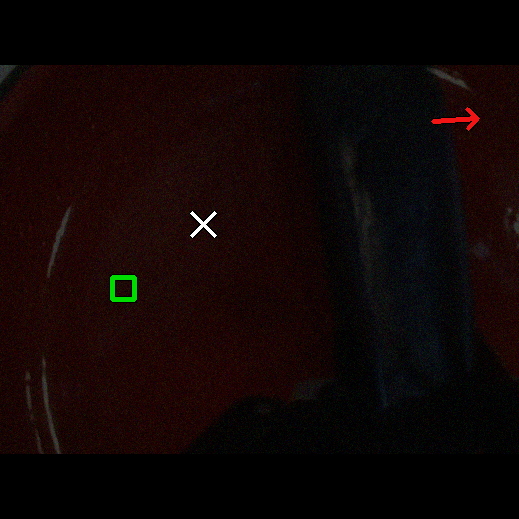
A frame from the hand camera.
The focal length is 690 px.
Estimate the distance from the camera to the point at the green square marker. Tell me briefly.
Roughly 205 millimetres.
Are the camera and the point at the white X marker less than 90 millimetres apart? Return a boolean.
false
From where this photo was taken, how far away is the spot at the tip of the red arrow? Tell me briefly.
Depth: 224 millimetres.
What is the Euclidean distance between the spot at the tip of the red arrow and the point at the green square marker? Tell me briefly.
126 millimetres
